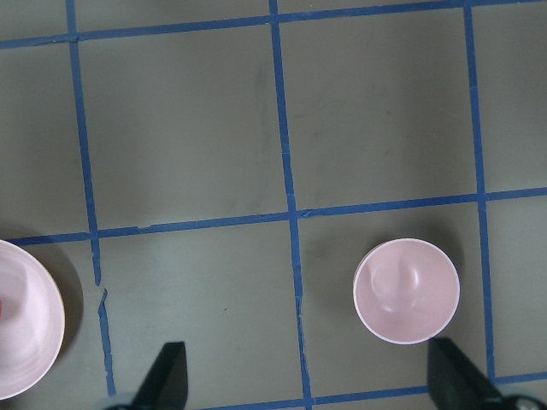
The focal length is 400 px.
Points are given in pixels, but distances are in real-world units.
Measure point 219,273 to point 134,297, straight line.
My estimate is 10.9 centimeters.
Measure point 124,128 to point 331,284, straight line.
My estimate is 31.7 centimeters.
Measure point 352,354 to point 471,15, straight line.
My estimate is 44.5 centimeters.
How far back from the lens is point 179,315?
49.5 centimeters.
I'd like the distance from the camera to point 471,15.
It's 48.1 centimeters away.
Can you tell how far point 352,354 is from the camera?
It's roughly 50.5 centimeters from the lens.
